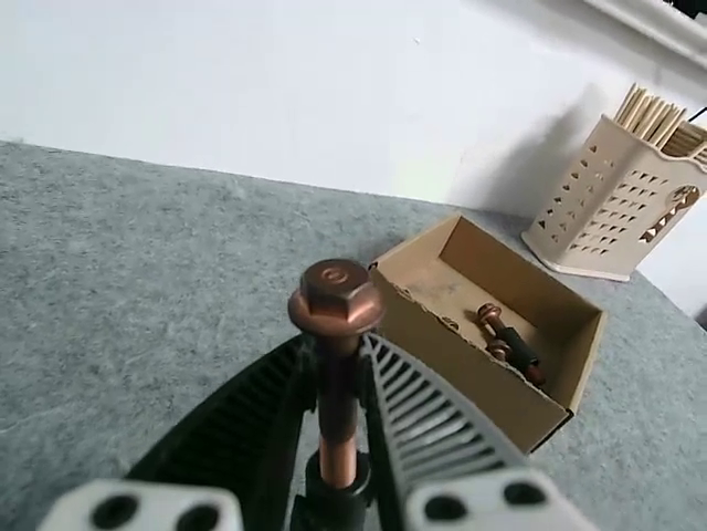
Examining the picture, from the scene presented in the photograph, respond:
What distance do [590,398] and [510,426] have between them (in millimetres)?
120

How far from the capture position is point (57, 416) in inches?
8.90

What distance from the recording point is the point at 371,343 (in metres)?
0.117

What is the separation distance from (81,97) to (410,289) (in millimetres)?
287

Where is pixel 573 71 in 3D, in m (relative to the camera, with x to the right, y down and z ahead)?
(0.230, -0.202, 0.525)

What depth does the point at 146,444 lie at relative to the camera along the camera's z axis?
233mm

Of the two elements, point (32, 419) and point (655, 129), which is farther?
point (655, 129)

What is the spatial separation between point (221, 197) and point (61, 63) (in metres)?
0.141

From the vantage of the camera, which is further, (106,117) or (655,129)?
(655,129)

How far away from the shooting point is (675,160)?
0.492 metres

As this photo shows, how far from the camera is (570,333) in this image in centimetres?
43.2

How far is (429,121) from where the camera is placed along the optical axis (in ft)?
1.627

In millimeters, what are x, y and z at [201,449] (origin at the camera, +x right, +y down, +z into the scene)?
(-26, 32, 86)

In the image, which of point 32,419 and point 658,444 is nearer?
point 32,419

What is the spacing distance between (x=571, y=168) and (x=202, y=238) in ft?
1.299

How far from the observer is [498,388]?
30.9 centimetres

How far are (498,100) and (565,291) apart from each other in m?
0.212

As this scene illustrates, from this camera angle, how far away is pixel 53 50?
13.29 inches

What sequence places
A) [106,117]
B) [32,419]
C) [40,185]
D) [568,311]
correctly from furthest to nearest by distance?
1. [568,311]
2. [106,117]
3. [40,185]
4. [32,419]

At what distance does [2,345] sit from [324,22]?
31.3 cm

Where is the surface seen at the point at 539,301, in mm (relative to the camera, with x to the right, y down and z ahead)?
(163, 33, 438)

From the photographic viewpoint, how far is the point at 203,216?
0.382 metres

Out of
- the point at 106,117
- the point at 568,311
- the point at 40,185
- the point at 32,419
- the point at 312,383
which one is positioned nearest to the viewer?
the point at 312,383
